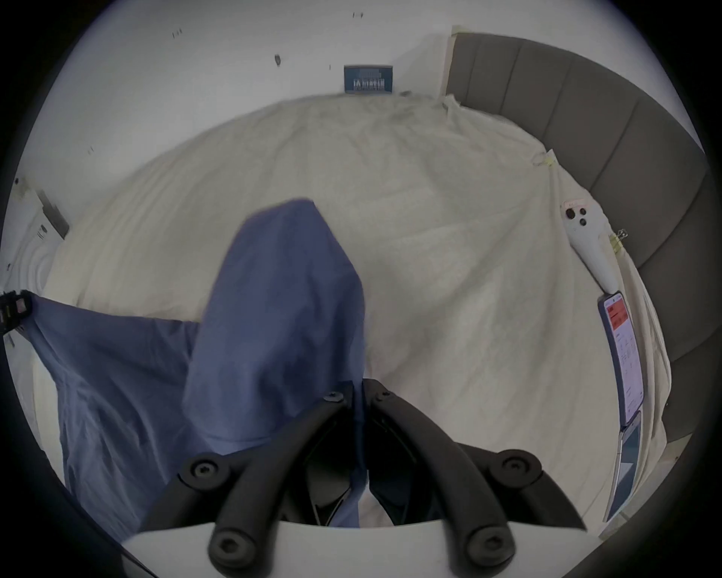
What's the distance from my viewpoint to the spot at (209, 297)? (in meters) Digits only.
0.151
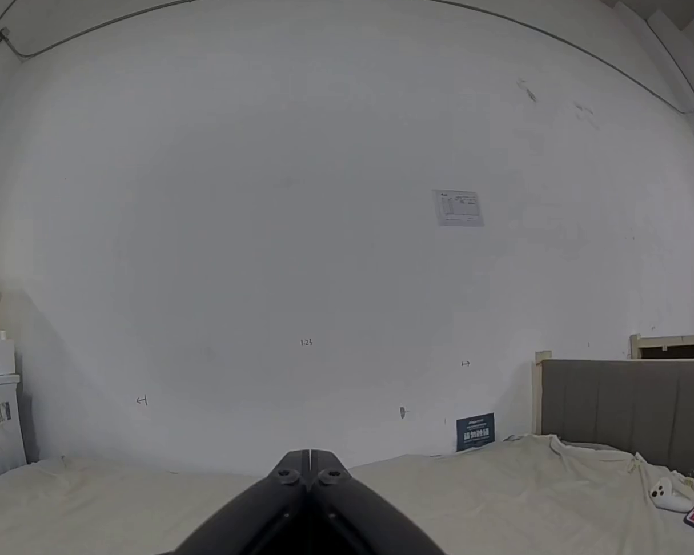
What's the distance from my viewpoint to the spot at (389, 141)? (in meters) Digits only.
1.350
